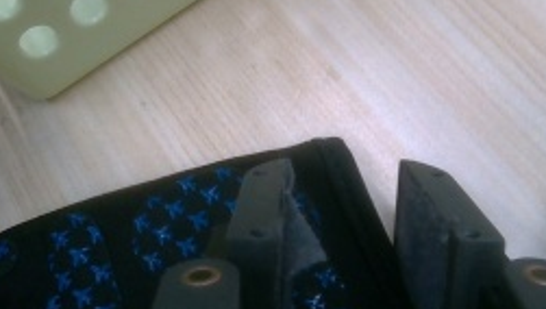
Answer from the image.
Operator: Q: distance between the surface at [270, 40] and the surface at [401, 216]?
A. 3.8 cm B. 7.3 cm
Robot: B. 7.3 cm
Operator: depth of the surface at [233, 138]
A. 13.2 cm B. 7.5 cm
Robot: A. 13.2 cm
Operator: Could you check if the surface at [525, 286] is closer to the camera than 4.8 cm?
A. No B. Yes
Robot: A. No
